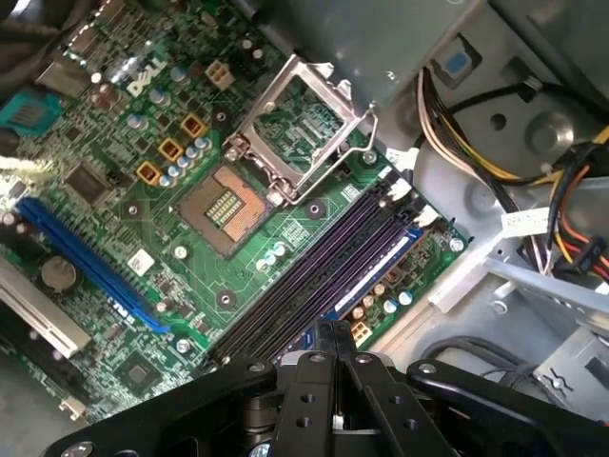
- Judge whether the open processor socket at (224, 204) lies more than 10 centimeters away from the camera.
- yep
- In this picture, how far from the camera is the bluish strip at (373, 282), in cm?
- 19.4 centimeters
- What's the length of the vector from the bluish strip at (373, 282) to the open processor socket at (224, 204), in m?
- 0.095 meters
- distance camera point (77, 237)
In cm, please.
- 21.8 centimeters
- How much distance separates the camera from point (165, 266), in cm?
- 22.2 centimeters
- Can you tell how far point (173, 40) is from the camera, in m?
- 0.209 meters
